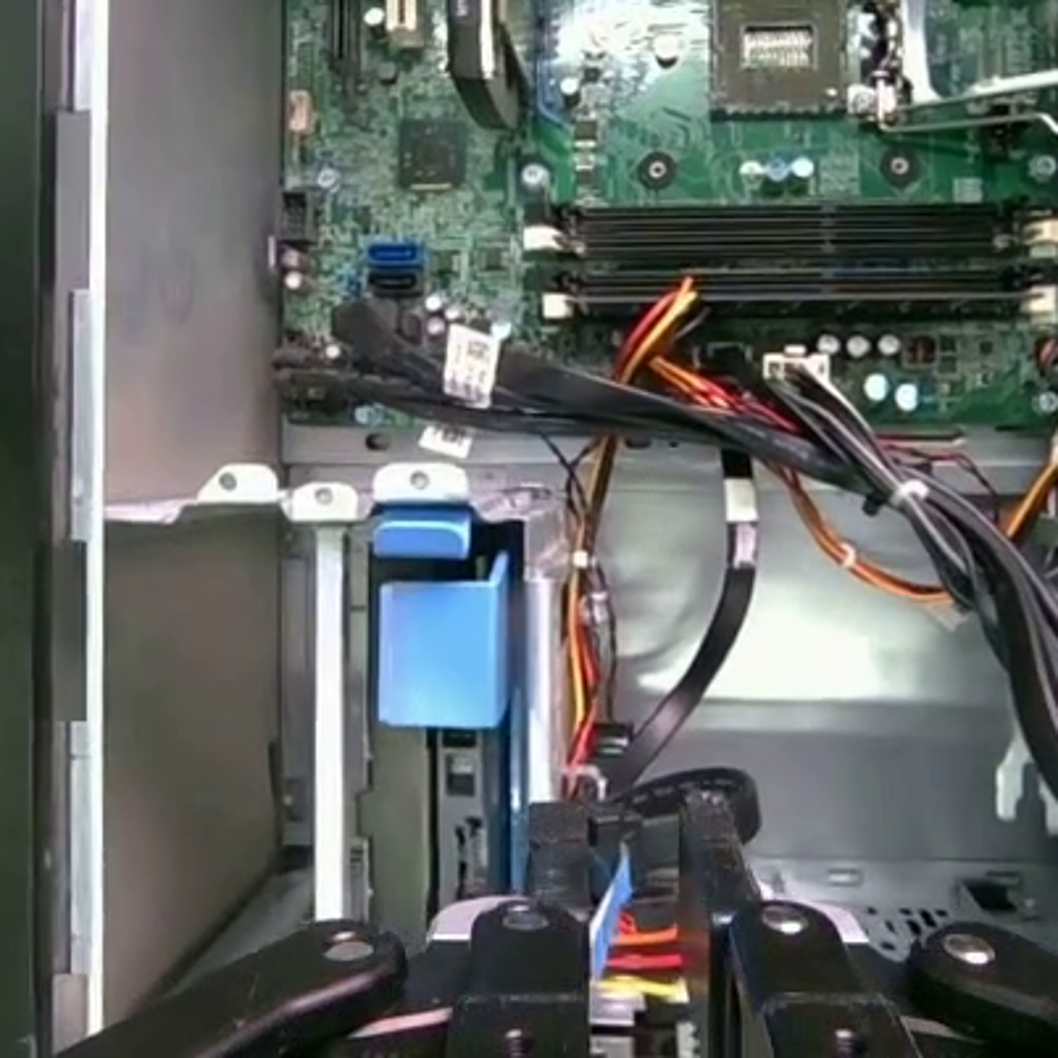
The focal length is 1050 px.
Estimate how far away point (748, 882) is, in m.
0.125
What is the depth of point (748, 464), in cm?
28.0
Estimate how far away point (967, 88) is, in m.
0.319
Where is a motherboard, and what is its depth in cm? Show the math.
Location: (588, 38)
Endpoints: (287, 101), (1011, 112)
Size in the image = √((1011 − 287)² + (112 − 101)²) = 724 px
Physical size ≈ 22.4 cm
Distance from the camera = focal length × physical size / size in the image = 1050 × 22.4 / 724 = 32.5 cm
